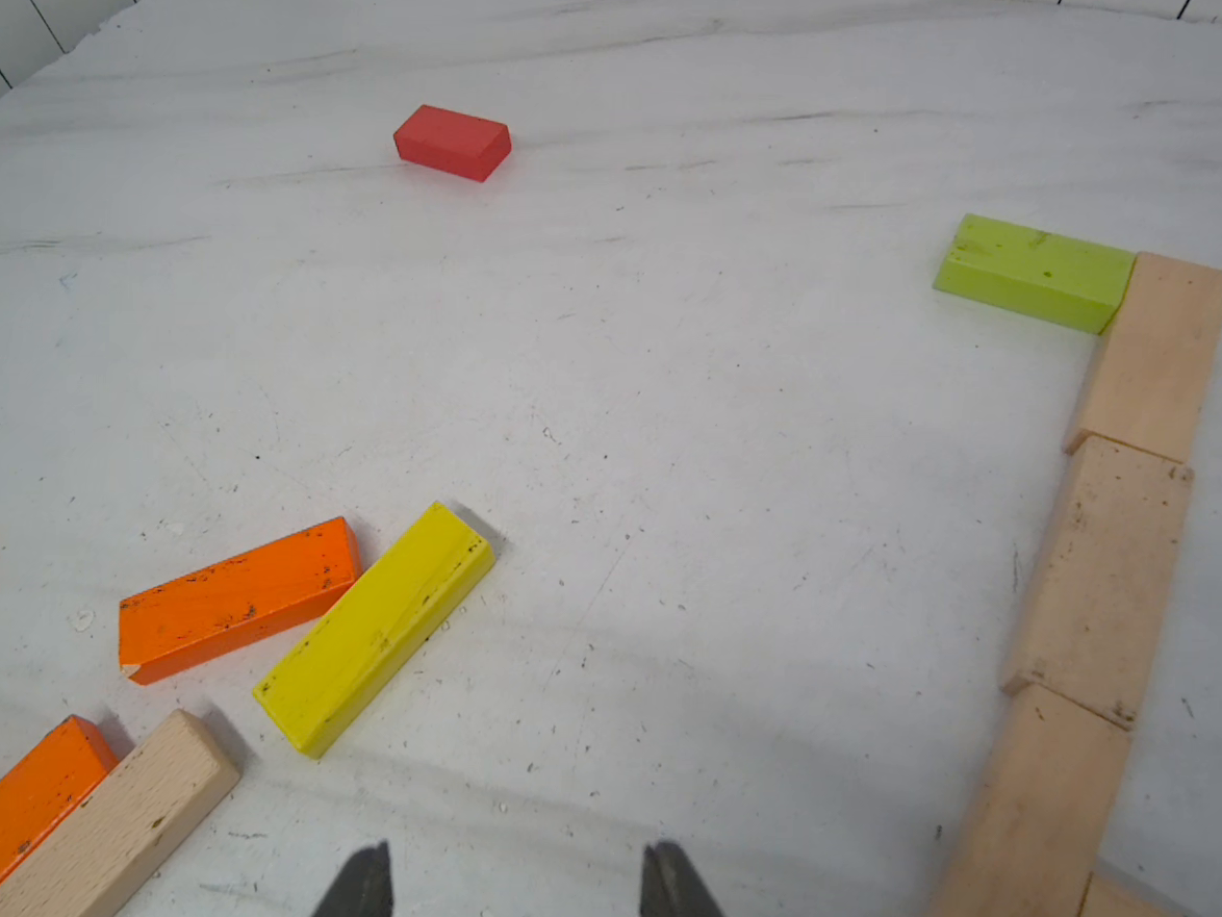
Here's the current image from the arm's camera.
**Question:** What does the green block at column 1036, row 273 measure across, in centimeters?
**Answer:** 3.2cm

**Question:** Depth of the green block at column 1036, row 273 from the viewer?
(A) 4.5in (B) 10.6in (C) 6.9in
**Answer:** (B)

